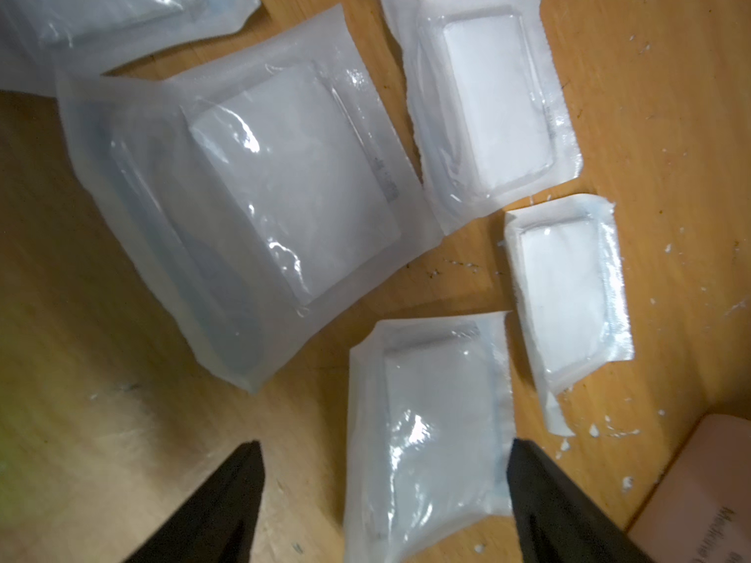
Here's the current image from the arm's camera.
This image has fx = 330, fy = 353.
* **side shift to align with the small gauze packet at <494, 136>:** Right: 6cm
* **the small gauze packet at <494, 136> approach depth from the fingertips:** 12cm
* **Image up/down needed from the tool axis for the small gauze packet at <494, 136>:** Up
